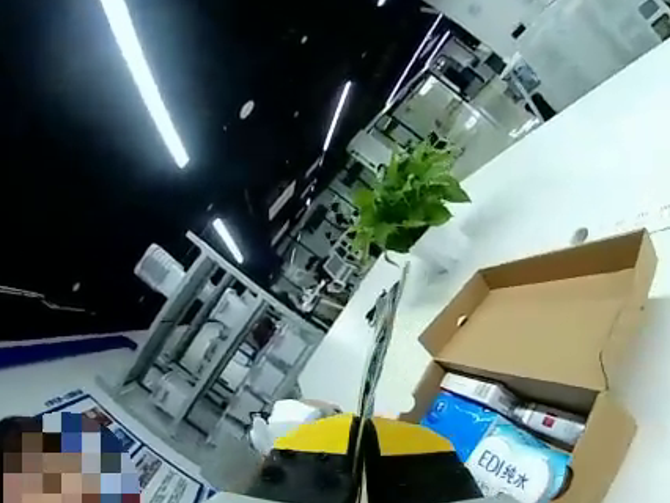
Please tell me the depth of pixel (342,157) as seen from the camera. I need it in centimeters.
approx. 582.6 cm

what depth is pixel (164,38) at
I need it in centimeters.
approx. 166.9 cm

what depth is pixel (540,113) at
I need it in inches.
approx. 111.4 in

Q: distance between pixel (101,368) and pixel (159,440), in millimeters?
approx. 861 mm

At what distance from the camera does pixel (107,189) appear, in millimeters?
approx. 2142 mm

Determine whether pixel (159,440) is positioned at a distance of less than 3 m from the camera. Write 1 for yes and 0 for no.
1

